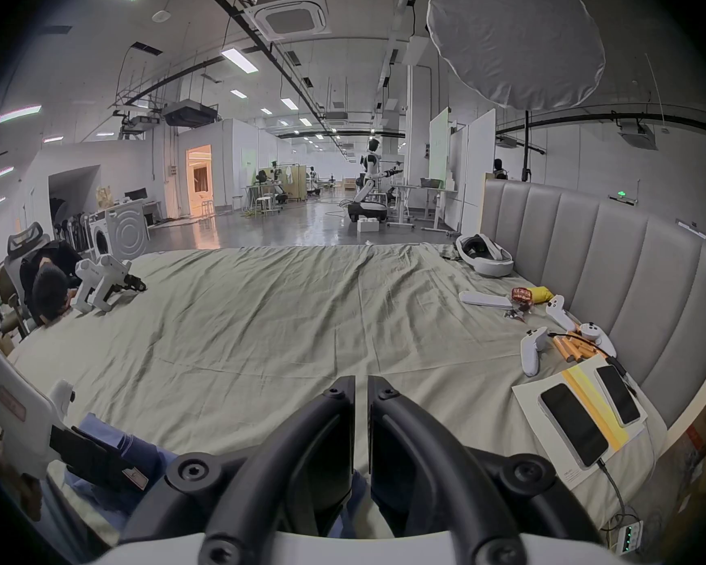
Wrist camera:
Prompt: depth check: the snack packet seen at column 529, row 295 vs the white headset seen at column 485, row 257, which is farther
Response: My answer is the white headset.

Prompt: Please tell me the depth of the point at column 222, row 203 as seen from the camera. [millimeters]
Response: It's 6059 mm away.

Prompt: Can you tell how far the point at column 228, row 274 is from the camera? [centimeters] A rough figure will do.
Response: It's 72 cm away.

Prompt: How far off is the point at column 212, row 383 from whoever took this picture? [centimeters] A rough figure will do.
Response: I'd estimate 32 cm.

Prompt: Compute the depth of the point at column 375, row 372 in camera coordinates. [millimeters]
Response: Depth: 364 mm.

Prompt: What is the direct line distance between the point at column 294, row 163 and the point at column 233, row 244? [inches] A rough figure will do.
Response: That's roughly 174 in.

